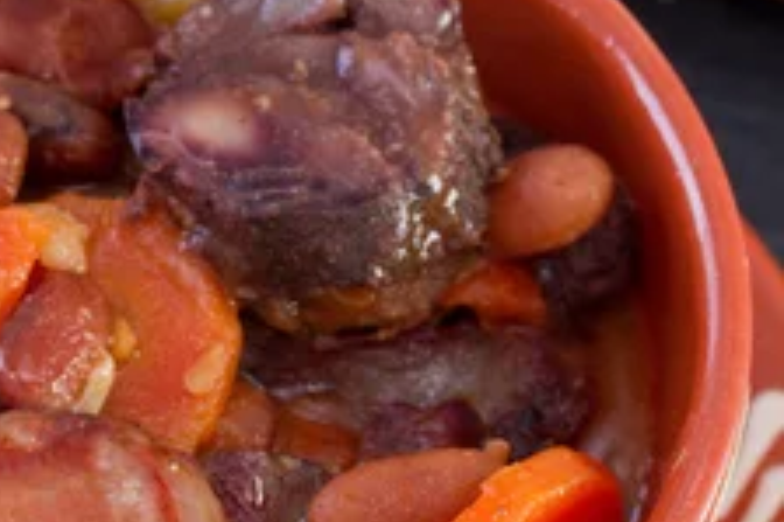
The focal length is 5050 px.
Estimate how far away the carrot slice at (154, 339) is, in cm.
52.4
